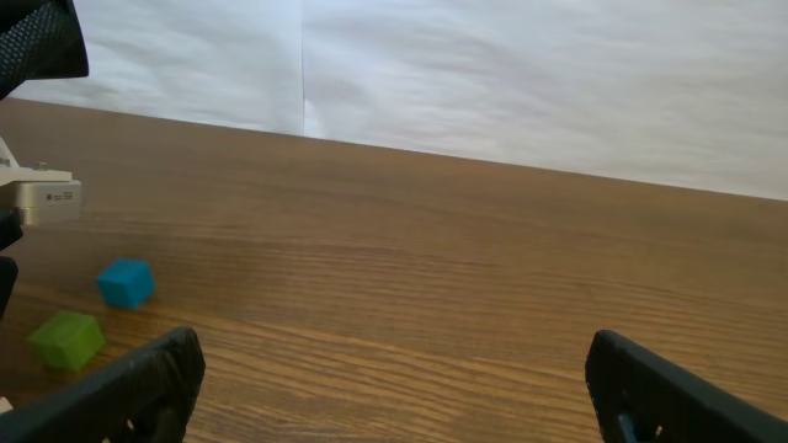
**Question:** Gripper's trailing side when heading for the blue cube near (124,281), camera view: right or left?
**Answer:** right

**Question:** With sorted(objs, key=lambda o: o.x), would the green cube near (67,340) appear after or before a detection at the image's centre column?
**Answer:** before

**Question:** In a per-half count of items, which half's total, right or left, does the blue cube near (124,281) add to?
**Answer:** left

